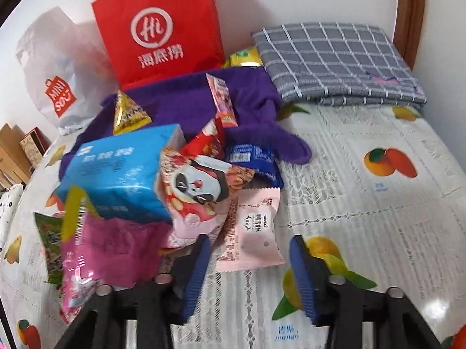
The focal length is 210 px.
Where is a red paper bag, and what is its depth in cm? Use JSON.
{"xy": [157, 23], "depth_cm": 25.1}
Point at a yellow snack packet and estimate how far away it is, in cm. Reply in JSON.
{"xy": [129, 117], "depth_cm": 28.7}
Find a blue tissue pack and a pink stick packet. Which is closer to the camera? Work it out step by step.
Blue tissue pack: pixel (254, 158), depth: about 20.4 cm
Pink stick packet: pixel (249, 227), depth: about 16.0 cm
Compare the depths: 16.0 < 20.4
Answer: pink stick packet
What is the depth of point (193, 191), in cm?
14.6
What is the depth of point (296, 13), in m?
0.33
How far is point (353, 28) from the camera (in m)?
0.32
